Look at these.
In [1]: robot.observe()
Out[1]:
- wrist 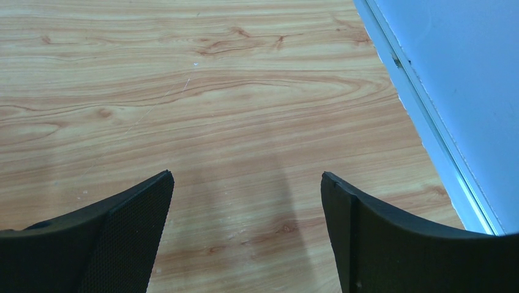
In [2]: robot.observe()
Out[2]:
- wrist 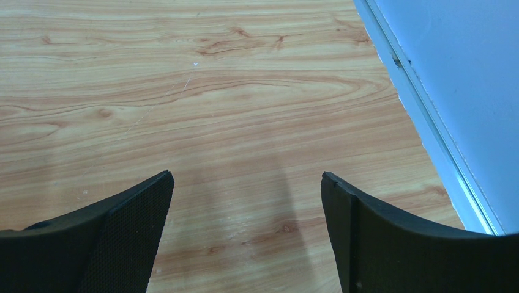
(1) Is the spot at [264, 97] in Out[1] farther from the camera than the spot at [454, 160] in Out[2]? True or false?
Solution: false
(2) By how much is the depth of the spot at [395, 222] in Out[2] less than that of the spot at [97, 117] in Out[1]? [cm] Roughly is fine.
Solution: 12 centimeters
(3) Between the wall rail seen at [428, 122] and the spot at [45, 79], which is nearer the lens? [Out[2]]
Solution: the spot at [45, 79]
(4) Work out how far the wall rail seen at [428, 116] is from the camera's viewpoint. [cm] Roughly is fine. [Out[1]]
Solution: 28 centimeters
